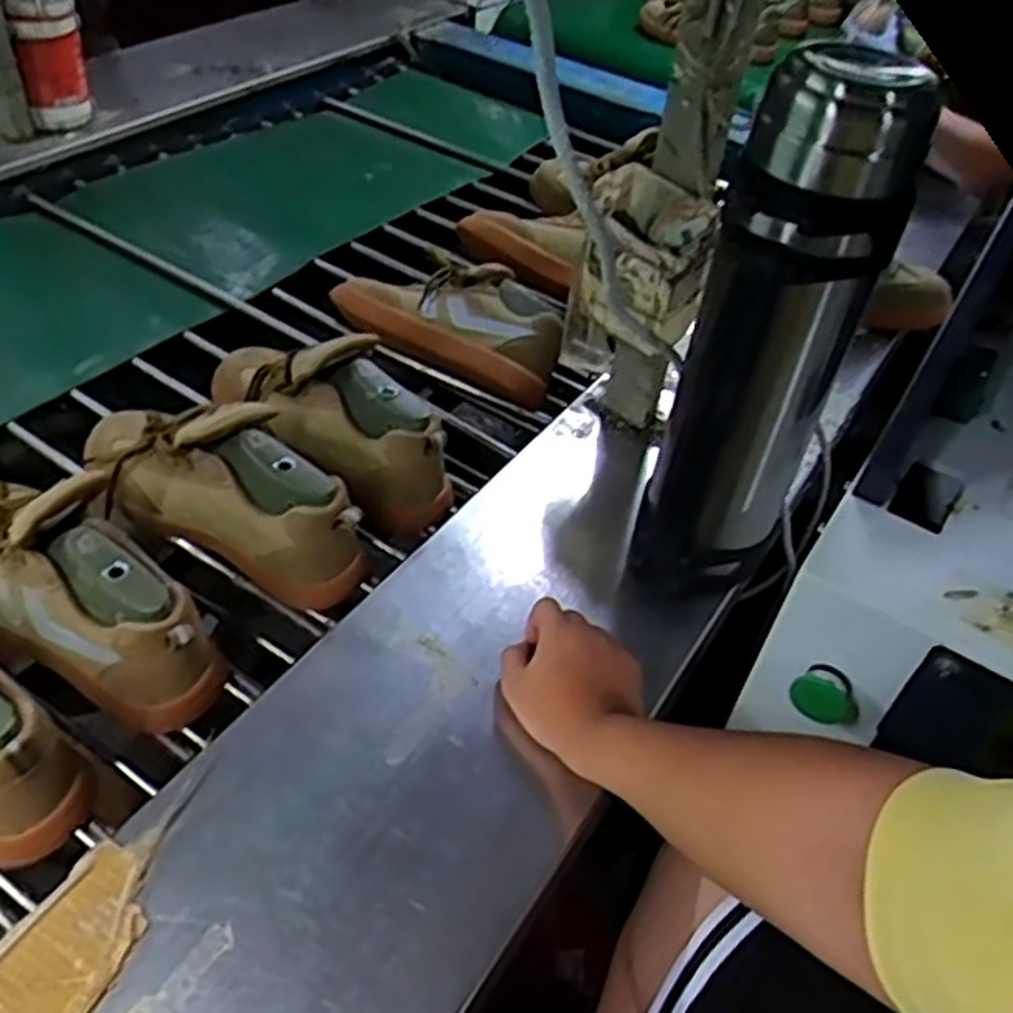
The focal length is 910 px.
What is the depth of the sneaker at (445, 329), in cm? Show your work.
Opposite edges: (330, 291), (547, 389)
Real size parallel to the image plane ≈ 26.9 cm
Size in pixels = √((547 - 330)² + (389 - 291)²) = 238 px
Distance = focal length · real size / size in pixels = 910 · 26.9 / 238 = 102.9 cm
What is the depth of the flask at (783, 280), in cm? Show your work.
Opposite edges: (861, 45), (694, 580)
Real size parallel to the image plane ≈ 40.1 cm
Size in pixels = √((861 - 694)² + (580 - 45)²) = 560 px
Distance = focal length · real size / size in pixels = 910 · 40.1 / 560 = 65.2 cm
